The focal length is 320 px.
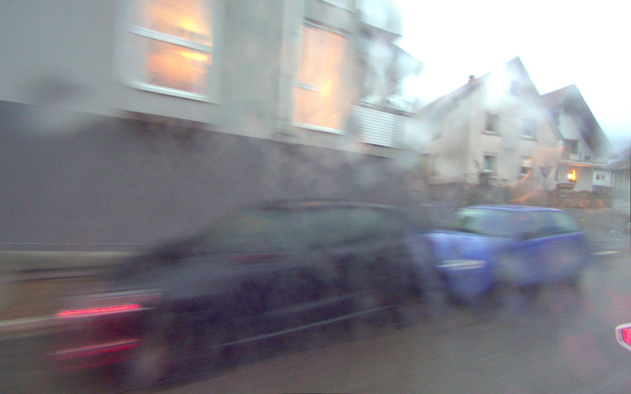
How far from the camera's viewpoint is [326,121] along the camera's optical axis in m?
8.18

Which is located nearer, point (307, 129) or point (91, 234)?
point (91, 234)

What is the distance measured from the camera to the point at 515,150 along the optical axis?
72.2ft

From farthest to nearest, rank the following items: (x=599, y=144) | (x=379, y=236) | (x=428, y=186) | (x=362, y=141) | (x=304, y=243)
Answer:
1. (x=599, y=144)
2. (x=428, y=186)
3. (x=362, y=141)
4. (x=379, y=236)
5. (x=304, y=243)

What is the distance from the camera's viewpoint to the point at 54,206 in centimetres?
571

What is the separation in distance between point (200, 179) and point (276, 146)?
5.87 feet

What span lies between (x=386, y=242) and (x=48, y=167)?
5918 millimetres

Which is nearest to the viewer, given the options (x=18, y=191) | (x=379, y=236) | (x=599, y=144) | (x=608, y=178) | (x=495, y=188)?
(x=379, y=236)

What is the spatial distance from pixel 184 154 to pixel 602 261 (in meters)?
10.3

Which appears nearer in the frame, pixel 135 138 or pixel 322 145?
pixel 135 138

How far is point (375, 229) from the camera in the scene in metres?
3.83

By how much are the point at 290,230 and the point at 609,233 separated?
17.4 metres

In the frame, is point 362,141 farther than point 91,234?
Yes

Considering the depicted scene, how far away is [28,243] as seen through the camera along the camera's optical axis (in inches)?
219

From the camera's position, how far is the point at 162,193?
6.39 m

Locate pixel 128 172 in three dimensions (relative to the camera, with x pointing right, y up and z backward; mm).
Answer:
(-3598, 488, -6152)

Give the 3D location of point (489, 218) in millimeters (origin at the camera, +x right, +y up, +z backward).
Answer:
(3436, -371, -6480)

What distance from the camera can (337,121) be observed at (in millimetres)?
8101

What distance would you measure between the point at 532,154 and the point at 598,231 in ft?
29.6

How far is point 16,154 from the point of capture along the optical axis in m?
5.47

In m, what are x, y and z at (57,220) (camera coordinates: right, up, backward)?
(-4.61, -0.36, -5.72)

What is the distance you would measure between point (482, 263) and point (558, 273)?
2.26m

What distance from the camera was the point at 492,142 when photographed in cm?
2166
